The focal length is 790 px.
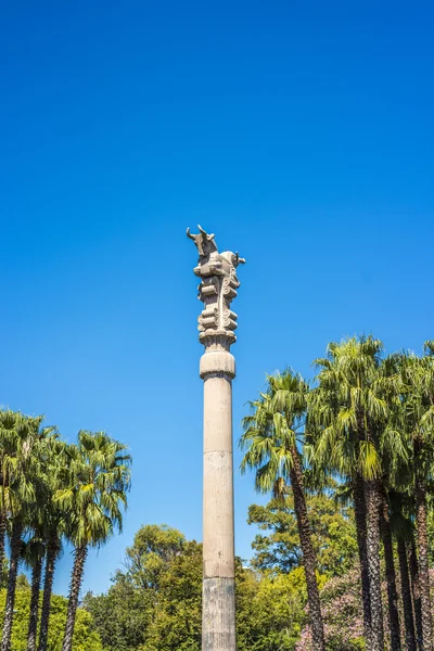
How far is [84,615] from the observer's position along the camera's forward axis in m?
41.7

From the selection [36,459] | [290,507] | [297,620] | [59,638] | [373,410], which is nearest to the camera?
[373,410]

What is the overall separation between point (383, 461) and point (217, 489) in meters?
9.69

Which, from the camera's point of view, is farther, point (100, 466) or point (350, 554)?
point (350, 554)

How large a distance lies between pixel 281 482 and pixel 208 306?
943 centimetres

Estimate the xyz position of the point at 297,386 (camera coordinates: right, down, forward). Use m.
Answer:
(2.81, 2.13, 27.41)

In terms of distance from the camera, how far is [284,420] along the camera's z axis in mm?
26516

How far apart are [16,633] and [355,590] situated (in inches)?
686

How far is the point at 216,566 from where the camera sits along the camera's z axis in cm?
1619

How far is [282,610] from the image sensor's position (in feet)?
150

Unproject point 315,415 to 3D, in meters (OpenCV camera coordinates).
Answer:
(3.22, 2.94, 25.84)

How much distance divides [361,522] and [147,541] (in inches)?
1656

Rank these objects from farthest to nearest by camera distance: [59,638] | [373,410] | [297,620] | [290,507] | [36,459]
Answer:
[290,507] → [297,620] → [59,638] → [36,459] → [373,410]

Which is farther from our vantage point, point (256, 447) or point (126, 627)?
point (126, 627)

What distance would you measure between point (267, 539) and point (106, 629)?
15026mm

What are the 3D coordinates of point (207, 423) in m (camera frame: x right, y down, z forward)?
(-0.21, 2.20, 17.67)

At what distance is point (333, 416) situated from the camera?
82.6 feet

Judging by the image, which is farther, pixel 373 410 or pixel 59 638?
pixel 59 638

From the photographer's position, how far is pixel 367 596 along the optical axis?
81.6ft

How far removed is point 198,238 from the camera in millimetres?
19078

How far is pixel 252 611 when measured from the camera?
40312 mm

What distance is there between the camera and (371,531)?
23.4m

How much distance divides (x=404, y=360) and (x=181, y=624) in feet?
66.8
